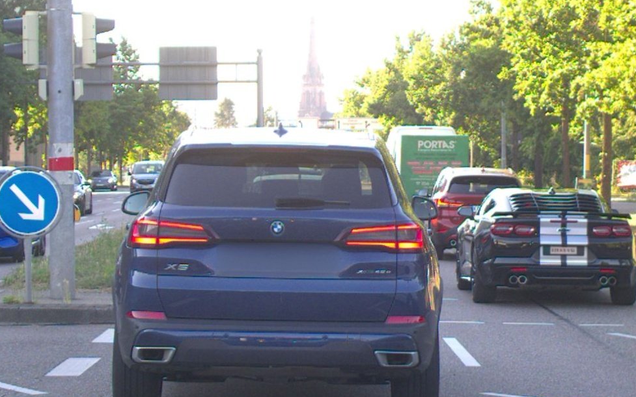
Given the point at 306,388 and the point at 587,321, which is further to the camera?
the point at 587,321

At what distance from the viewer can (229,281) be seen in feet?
40.3

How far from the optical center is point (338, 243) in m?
12.2

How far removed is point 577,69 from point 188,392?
5278cm

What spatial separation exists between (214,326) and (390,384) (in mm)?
1022

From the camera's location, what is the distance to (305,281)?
12.3 meters

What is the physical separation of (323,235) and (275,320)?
0.53 m

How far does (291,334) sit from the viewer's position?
12235mm

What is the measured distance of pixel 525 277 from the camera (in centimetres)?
2468

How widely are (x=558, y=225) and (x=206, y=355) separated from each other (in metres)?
12.9

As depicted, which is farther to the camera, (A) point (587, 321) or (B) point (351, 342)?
(A) point (587, 321)

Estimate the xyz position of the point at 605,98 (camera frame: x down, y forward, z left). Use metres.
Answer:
(-2.83, 63.55, -8.19)

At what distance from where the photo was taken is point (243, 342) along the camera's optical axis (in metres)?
12.2

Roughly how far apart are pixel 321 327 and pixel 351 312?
19cm

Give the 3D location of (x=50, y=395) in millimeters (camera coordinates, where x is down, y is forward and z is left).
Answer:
(1283, 14636, 1754)

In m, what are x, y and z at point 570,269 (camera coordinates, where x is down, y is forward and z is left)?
(0.78, 24.42, -2.77)

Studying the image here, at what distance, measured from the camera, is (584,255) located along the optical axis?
24.5 meters

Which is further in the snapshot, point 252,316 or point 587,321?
point 587,321

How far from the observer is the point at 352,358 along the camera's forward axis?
39.9ft

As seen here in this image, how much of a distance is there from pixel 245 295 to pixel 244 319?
139 millimetres

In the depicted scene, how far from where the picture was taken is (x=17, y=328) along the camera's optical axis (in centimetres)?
2025
